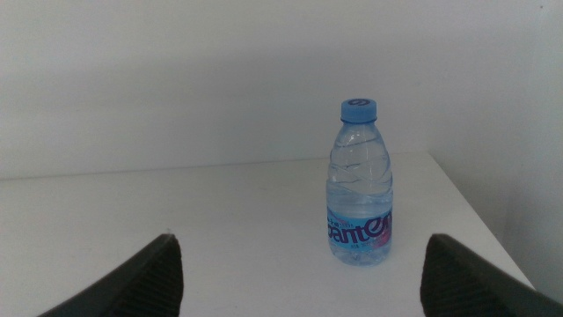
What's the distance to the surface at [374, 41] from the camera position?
583 millimeters

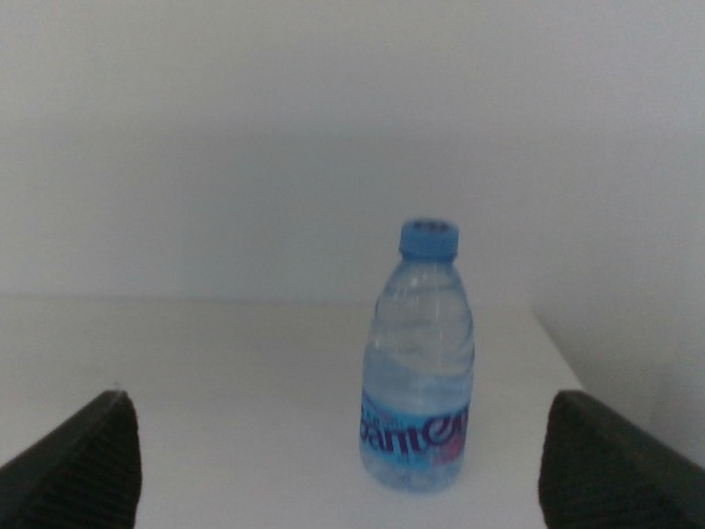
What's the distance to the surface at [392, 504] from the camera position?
405 millimeters

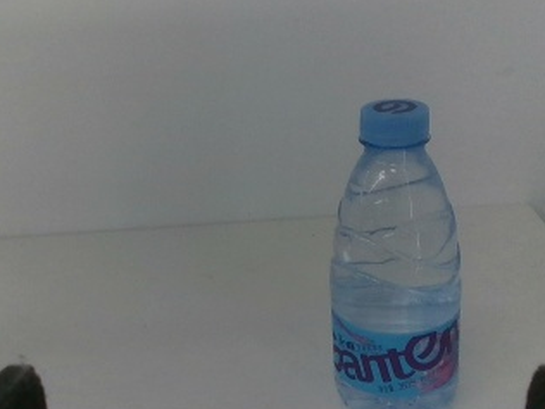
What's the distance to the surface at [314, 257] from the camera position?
598 millimeters

